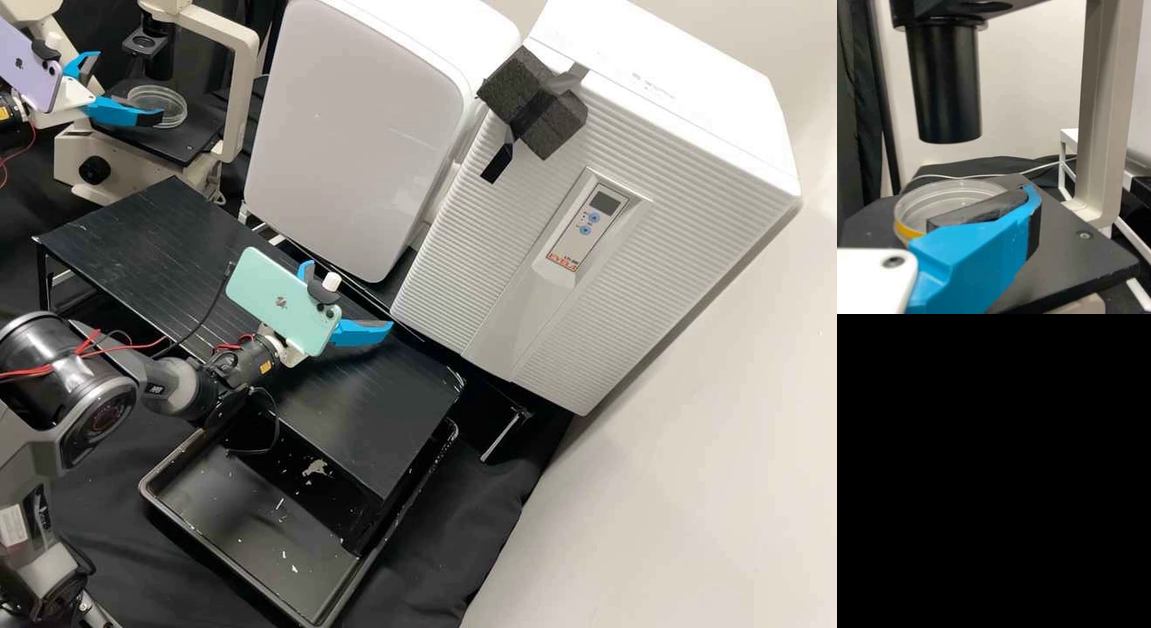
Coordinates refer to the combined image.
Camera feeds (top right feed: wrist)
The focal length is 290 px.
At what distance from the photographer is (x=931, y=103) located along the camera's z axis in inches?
7.12

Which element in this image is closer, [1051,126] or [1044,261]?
[1044,261]

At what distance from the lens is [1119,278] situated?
0.611ft

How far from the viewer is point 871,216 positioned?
0.260 meters

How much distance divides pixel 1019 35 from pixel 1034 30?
0.046 metres

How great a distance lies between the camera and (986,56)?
36.02 inches

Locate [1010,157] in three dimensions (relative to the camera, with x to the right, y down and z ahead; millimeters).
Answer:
(57, 1, 1004)

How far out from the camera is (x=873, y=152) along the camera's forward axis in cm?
90.0

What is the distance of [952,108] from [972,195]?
0.103 metres

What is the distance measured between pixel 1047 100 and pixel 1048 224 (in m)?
0.774

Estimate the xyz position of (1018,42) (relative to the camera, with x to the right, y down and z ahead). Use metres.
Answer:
(0.076, -0.352, 0.909)

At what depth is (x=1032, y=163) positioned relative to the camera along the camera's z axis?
0.970 m

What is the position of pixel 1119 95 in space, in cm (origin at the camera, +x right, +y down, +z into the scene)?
(9.9, -4.9, 23.4)

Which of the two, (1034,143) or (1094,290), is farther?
(1034,143)

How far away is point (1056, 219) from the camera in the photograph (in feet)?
0.810

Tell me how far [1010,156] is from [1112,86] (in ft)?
2.557

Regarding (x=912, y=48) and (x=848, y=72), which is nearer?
(x=912, y=48)

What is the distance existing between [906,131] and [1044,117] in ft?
1.479

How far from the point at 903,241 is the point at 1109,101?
0.617 ft

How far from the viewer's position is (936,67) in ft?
0.567

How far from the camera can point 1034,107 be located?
3.175ft
